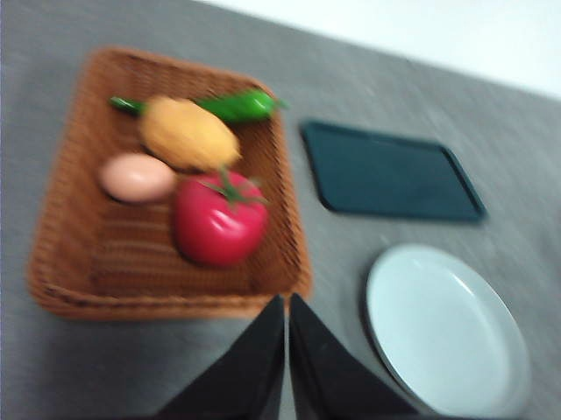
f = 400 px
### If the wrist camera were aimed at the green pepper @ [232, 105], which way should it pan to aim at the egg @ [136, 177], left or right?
Left

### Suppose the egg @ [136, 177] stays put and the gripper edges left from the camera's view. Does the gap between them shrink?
Yes

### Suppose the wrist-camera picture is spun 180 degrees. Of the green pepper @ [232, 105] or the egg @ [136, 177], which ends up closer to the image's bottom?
The green pepper

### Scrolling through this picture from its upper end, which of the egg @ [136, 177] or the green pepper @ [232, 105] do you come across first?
The green pepper

